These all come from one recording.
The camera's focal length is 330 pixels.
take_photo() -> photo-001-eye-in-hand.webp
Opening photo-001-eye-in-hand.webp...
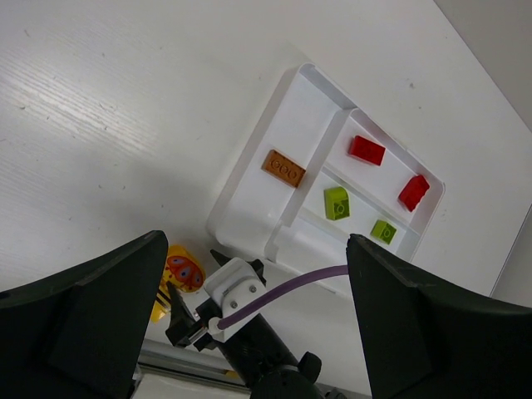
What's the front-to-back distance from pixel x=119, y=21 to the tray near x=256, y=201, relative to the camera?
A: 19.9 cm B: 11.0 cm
B: 11.0 cm
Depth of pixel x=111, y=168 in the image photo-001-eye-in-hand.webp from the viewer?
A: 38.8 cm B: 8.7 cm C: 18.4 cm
A: 38.8 cm
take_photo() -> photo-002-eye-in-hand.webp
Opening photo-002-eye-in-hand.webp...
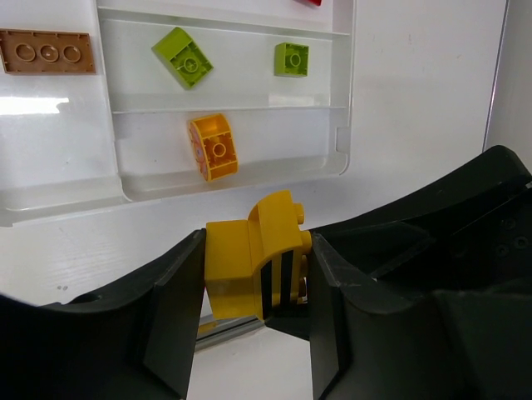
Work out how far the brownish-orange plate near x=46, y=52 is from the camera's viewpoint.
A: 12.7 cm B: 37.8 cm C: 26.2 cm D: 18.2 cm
C: 26.2 cm
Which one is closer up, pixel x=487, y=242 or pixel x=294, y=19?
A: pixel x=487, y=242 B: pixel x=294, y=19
A: pixel x=487, y=242
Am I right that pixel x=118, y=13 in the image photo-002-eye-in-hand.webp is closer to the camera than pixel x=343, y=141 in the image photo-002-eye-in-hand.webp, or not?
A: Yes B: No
A: Yes
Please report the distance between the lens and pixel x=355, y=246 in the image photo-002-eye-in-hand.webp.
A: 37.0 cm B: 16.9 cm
B: 16.9 cm
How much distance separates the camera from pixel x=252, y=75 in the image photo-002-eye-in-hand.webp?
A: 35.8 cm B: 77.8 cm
A: 35.8 cm
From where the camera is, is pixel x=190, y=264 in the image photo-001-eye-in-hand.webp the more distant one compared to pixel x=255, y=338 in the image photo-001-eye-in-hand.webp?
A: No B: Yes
B: Yes
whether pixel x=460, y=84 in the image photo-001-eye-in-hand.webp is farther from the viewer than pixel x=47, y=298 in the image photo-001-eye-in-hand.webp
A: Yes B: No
A: Yes
